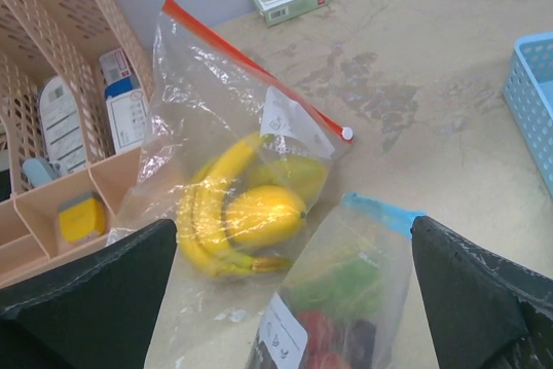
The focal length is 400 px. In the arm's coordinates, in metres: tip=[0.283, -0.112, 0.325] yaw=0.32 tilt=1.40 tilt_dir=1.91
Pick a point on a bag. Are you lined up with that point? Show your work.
Bag: at (240, 154)
Going straight down, the gripper lands at: (328, 343)
Gap right in the image ~ -0.076 m
Gap up in the image ~ 0.153 m
Image right, in the arm's axes = (cos(yaw), sin(yaw)) = (cos(0.32), sin(0.32)) = (0.949, 0.315)
Image up, in the arm's axes = (-sin(yaw), cos(yaw)) = (-0.315, 0.949)
Move = gap right * image right + gap up * image up = -0.076 * (0.949, 0.315) + 0.153 * (-0.315, 0.949) = (-0.120, 0.121) m
New position = tip + move = (0.283, -0.112) + (-0.120, 0.121) = (0.163, 0.009) m
Length of the move = sqrt((-0.120)**2 + 0.121**2) = 0.170 m
Lined up (within 0.02 m)? 0.170 >= 0.02, so no
